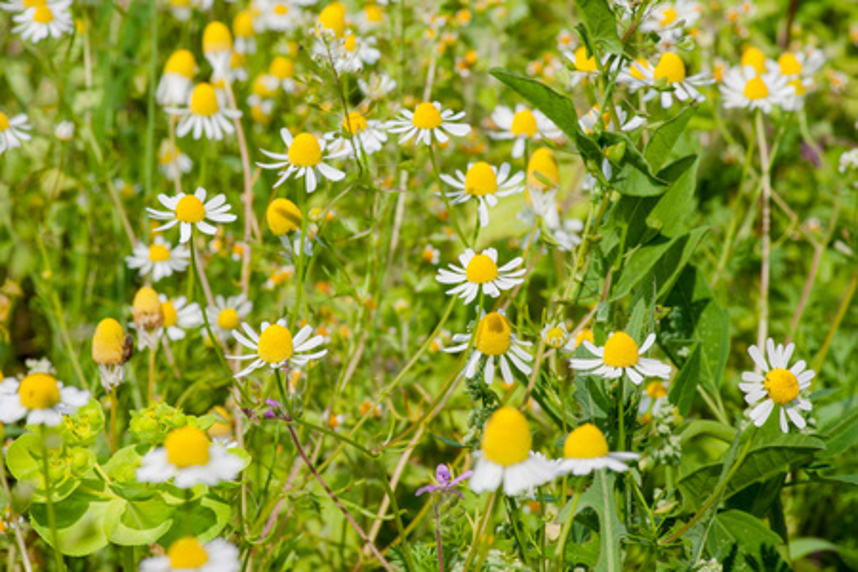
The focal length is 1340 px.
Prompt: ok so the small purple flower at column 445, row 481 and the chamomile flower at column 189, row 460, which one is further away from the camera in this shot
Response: the small purple flower

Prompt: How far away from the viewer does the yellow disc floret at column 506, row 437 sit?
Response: ~24.7 cm

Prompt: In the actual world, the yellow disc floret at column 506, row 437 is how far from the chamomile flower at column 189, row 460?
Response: ~6.2 cm

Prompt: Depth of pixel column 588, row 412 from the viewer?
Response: ~29.9 cm

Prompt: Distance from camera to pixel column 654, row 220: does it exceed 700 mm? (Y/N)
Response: N

